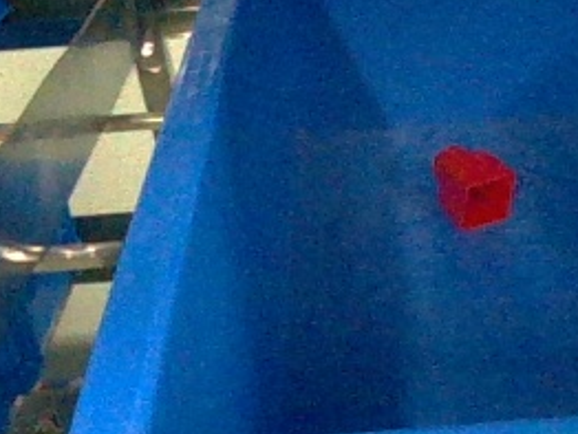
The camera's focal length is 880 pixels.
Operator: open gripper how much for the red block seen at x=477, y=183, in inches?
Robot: about 2 in
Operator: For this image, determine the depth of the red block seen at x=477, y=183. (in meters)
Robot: about 0.52 m
